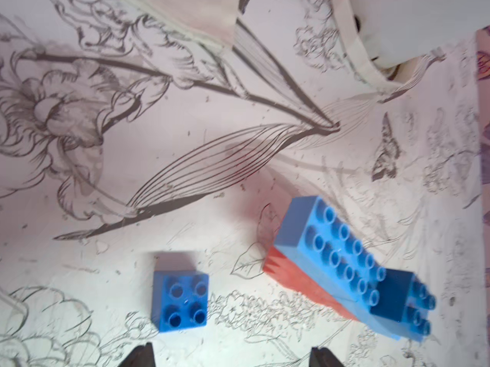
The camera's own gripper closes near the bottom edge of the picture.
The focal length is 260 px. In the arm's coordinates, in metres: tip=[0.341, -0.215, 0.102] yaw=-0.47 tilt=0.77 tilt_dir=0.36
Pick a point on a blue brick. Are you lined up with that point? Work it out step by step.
Blue brick: pixel (180, 287)
Where the gripper would land if lowered straight down: (169, 313)
Offset right in the picture ~ 0.006 m
Offset up in the picture ~ 0.014 m
Picture right, in the arm's axes = (cos(yaw), sin(yaw)) = (cos(-0.47), sin(-0.47)) = (0.892, -0.453)
Picture up, in the arm's axes = (-sin(yaw), cos(yaw)) = (0.453, 0.892)
Move = offset right * picture right + offset up * picture up = 0.006 * (0.892, -0.453) + 0.014 * (0.453, 0.892) = (0.012, 0.010) m
Goal = tip + move = (0.341, -0.215) + (0.012, 0.010) = (0.353, -0.205) m
Length of the move = sqrt(0.012**2 + 0.010**2) = 0.016 m
Lined up (within 0.02 m)? 0.016 < 0.02, so yes
